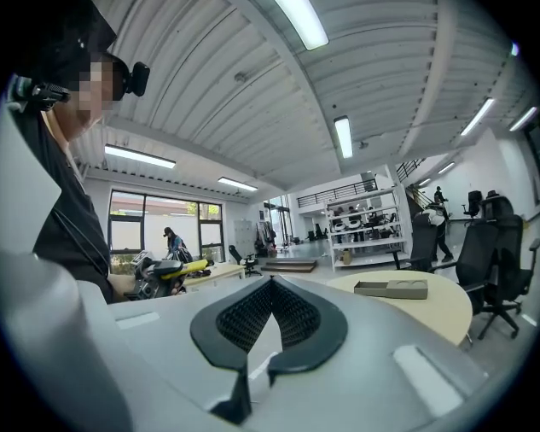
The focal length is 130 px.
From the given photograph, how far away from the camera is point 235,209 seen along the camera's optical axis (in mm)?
5026

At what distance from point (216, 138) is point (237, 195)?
321.6 cm

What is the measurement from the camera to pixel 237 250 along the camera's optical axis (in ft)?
14.099

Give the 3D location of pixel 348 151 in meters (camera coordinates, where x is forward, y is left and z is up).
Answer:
(2.019, -1.460, 1.203)

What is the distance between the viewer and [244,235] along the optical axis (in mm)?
4685

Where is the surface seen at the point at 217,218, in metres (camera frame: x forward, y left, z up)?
(4.672, 1.969, -0.082)

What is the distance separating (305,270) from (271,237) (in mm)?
2552

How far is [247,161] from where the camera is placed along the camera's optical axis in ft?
9.225

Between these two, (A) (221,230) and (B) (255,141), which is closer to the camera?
(B) (255,141)

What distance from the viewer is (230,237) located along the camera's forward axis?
4.528 metres

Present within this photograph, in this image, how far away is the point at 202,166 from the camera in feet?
8.846

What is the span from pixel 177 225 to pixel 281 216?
424.1cm

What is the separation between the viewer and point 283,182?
4192 mm

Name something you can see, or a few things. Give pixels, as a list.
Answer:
- box [390,289]

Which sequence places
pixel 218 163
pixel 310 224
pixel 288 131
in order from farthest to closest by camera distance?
pixel 310 224
pixel 218 163
pixel 288 131

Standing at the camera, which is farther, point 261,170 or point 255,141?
point 261,170

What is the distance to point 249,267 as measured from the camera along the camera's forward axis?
145.50 inches

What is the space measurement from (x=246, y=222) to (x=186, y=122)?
12.561ft
